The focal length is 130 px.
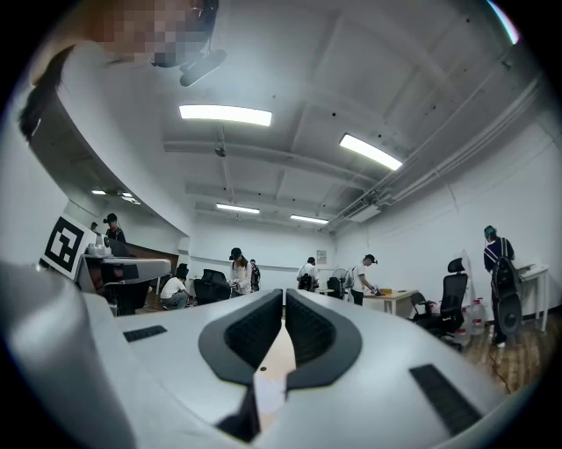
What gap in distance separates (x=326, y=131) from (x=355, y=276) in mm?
2924

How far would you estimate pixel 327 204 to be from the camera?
428.6 centimetres

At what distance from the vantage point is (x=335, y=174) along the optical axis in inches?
116.19

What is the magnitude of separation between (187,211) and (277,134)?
147.46 inches

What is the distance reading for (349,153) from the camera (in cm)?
255.8

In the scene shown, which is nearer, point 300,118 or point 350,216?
point 300,118

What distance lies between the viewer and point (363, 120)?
6.055 feet

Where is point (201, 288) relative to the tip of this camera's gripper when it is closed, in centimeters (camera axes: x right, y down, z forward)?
(-99.7, 71.7, 126.9)

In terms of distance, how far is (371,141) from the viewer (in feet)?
7.168

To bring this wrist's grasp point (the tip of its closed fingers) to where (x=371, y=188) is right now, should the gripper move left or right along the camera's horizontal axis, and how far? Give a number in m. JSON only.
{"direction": "right", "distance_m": 1.966}

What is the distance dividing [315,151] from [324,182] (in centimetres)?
97.3

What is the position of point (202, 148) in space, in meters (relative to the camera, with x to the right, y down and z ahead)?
(-1.773, -1.670, 2.383)

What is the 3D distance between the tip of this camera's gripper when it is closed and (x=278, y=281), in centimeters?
486.6

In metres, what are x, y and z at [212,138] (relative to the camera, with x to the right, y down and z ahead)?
(-1.520, -1.851, 2.346)

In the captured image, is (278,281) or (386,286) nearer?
(386,286)

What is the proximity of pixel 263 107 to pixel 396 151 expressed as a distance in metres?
2.909

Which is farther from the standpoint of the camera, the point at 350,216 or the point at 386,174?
the point at 350,216

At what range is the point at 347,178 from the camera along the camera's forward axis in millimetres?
3003

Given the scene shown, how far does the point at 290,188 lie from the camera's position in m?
3.746

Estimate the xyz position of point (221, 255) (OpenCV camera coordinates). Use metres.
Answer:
(-2.212, 1.090, 4.401)

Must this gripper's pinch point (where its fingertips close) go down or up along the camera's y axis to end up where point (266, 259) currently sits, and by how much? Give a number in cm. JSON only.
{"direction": "down", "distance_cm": 118.3}

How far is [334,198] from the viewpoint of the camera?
3952 mm

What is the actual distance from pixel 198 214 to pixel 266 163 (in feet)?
12.235

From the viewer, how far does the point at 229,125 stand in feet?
6.915

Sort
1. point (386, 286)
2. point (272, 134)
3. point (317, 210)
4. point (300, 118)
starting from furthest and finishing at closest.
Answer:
point (317, 210)
point (386, 286)
point (272, 134)
point (300, 118)

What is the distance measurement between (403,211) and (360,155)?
174.6 cm

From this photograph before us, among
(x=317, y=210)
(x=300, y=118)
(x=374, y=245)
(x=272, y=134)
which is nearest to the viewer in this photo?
(x=300, y=118)
